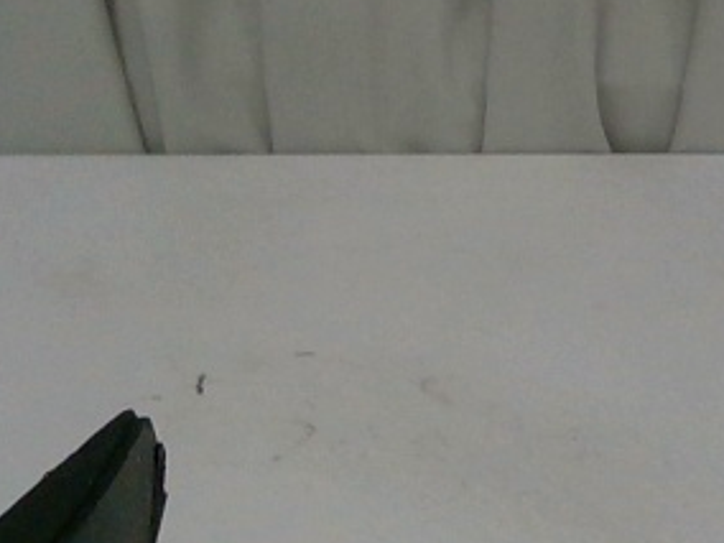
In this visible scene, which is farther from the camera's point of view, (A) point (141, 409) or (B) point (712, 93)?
(B) point (712, 93)

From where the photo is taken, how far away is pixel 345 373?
510 mm

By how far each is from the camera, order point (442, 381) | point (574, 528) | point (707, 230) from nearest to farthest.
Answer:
1. point (574, 528)
2. point (442, 381)
3. point (707, 230)

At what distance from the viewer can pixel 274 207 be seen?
644 millimetres

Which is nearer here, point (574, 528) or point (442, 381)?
point (574, 528)

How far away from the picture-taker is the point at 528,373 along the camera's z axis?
50.2 centimetres

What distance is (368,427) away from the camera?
1.571 ft

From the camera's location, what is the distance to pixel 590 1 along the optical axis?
1.870 feet

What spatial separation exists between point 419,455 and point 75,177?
0.342 metres

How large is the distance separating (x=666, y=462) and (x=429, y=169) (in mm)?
289

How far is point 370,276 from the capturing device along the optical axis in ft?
1.892

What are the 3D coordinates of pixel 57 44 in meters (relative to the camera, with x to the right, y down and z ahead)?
(-0.183, -0.138, 0.619)

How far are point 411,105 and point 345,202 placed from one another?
0.074m

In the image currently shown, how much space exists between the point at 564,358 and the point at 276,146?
240 millimetres

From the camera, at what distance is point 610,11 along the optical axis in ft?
1.941

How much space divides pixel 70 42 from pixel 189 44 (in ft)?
0.235

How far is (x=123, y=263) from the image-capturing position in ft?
1.969

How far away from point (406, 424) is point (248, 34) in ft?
0.882

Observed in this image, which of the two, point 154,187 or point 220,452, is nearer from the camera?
point 220,452

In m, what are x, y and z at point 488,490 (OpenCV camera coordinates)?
(0.055, 0.094, 0.442)

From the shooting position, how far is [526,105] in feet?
2.028

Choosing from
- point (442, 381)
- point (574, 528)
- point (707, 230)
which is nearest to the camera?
point (574, 528)

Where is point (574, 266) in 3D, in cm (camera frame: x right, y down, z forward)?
(12.2, -0.3, 57.7)
